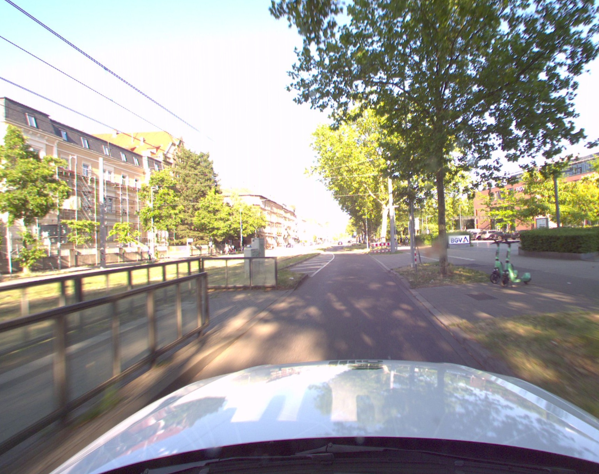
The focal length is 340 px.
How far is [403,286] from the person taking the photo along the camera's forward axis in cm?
962

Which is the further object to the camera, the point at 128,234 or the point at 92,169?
the point at 128,234

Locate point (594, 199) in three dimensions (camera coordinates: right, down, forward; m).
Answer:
(29.95, -3.74, 29.83)

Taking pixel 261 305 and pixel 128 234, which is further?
pixel 128 234

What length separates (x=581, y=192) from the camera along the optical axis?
101 feet

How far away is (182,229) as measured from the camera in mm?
70515

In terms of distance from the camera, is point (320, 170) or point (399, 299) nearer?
point (399, 299)

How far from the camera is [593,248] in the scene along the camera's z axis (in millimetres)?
13008

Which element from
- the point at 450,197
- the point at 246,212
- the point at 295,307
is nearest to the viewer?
the point at 295,307

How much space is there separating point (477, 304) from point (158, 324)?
565cm

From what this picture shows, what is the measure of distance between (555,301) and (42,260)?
3935 cm

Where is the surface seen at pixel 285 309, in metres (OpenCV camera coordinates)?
(-0.24, 1.50, 7.23)

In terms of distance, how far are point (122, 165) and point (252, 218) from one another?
97.3 feet

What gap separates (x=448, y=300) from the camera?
697 centimetres

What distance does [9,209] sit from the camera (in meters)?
27.0

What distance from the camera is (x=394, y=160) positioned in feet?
39.3

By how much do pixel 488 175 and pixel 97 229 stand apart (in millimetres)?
44763

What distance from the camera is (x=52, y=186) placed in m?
27.0

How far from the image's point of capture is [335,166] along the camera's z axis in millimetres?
36459

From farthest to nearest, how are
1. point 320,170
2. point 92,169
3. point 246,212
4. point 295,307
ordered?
point 246,212
point 92,169
point 320,170
point 295,307

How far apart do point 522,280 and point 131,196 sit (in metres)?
62.9

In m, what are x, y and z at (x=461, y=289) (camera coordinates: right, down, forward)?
(4.22, 1.34, 8.18)

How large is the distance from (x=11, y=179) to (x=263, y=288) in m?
23.8
